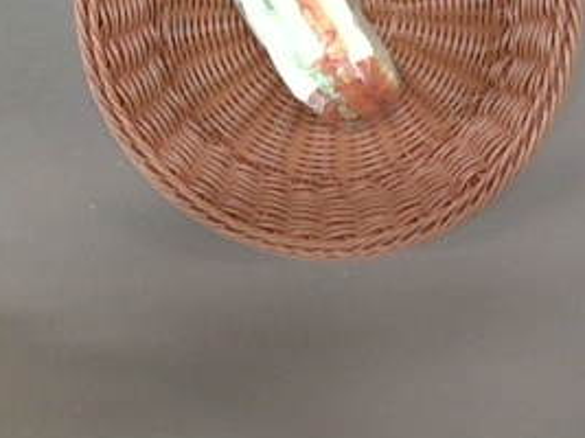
| lens-to-sandwich at (x=301, y=1) distance | 46.2 cm |
| measured depth of the basket at (x=169, y=171) | 53.5 cm |
| direct distance the point at (x=318, y=259)–the basket at (x=169, y=171) | 12.4 cm |
| farther from camera (the point at (x=417, y=224) vs the point at (x=20, y=261)) | the point at (x=20, y=261) |
| the point at (x=266, y=250) z distance from camera | 54.0 cm |
| viewer distance to the point at (x=270, y=38) | 46.8 cm |
| 3D distance between the sandwich at (x=301, y=1) and the point at (x=266, y=250) | 15.8 cm |
| distance camera to the point at (x=480, y=369) | 60.3 cm |
